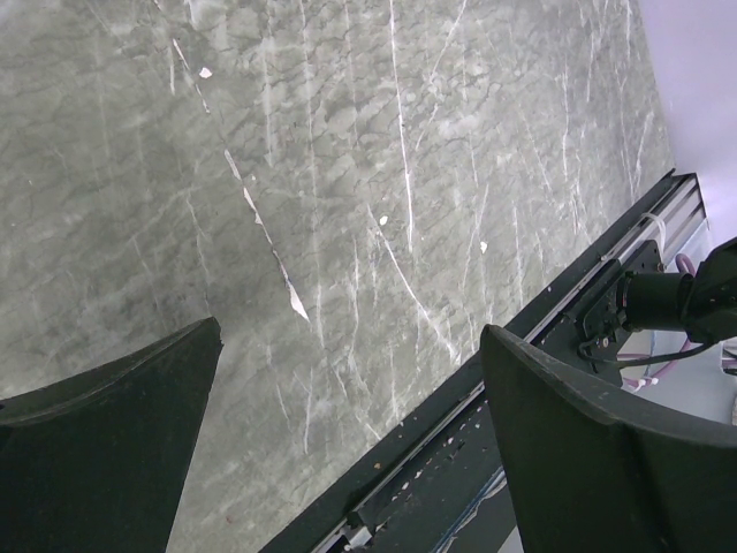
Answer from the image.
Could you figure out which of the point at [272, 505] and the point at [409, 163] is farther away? The point at [409, 163], I'd say.
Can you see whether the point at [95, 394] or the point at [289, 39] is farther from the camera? The point at [289, 39].
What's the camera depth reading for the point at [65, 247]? Maybe 208mm.
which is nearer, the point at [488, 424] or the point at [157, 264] The point at [157, 264].
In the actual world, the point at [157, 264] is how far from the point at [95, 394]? Estimated: 160mm.
